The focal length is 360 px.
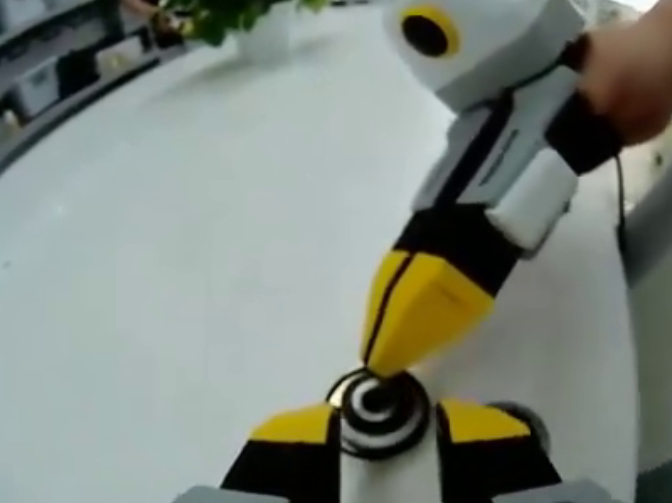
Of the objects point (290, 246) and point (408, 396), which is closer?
point (408, 396)

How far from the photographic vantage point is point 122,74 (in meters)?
1.77

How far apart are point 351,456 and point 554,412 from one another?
0.10m

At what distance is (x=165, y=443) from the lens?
155 mm

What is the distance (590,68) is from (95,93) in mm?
2666

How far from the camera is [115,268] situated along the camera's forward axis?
0.863ft

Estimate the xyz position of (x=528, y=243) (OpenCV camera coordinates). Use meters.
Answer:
(0.061, -0.002, 0.103)

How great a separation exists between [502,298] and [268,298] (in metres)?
0.14

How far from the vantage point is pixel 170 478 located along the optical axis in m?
0.14

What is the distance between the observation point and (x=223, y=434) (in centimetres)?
15.7

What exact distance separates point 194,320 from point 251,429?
8.4 cm

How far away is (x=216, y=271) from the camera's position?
24.2 centimetres

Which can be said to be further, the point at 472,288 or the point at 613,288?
the point at 613,288

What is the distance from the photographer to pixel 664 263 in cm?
17.6

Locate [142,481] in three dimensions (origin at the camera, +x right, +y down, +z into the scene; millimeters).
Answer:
(-105, 119, 139)

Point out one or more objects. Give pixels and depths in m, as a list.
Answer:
- small metal wheel (379, 407): 0.139 m

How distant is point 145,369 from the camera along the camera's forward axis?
190 mm

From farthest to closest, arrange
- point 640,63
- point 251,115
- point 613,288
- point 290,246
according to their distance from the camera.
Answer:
point 251,115
point 290,246
point 613,288
point 640,63
